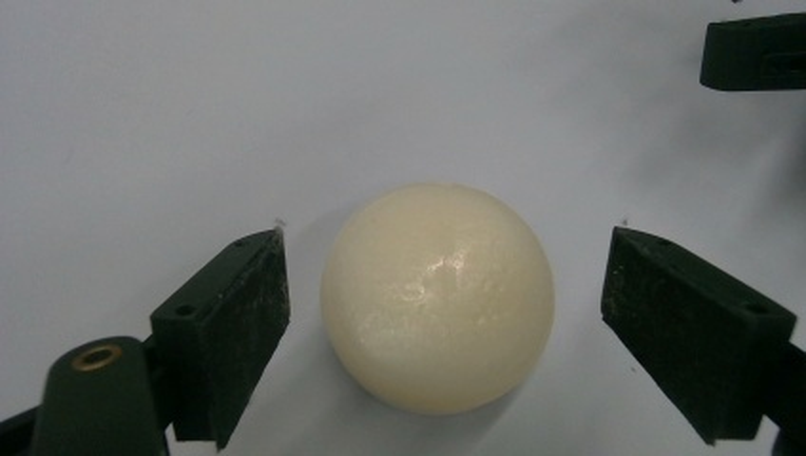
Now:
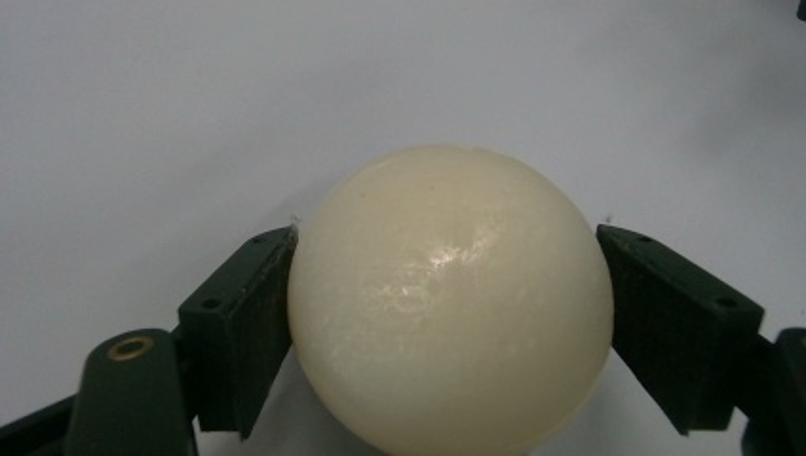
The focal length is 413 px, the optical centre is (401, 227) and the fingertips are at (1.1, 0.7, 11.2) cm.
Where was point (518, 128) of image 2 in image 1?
[490, 167]
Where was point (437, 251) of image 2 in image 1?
[428, 258]
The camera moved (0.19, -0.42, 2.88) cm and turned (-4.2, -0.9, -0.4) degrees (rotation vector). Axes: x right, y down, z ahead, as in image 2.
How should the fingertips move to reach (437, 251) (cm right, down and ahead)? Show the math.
Match in image 1: (428, 258)
Lens distortion: small
Corrected for the turn = (428, 258) rotated by (4.2, 0.9, 0.4) degrees = (434, 228)
Disparity in y = 228 - 251 = -23 px
Pixels from centre = 228 - 227 = 1 px
Depth = (focal length * move down - pixels from centre * move ahead) / disparity = (413 * (-0.42) - 1 * 2.88) / (-23) = (-173.46 - 2.88) / (-23) = -176.34 / (-23) = 7.7 cm
Right of the camera = (x - centre x) * depth / focal length = (437 - 401) * 7.7 / 413 = 0.7 cm
Down from the camera = (y - centre y) * depth / focal length = (251 - 227) * 7.7 / 413 = 0.4 cm
From the fingertips = (right, down, depth) - fingertips = (0.7, 0.4, 7.7) - (1.1, 0.7, 11.2) = (-0.4, -0.3, -3.5) cm
Between the fingers? maybe
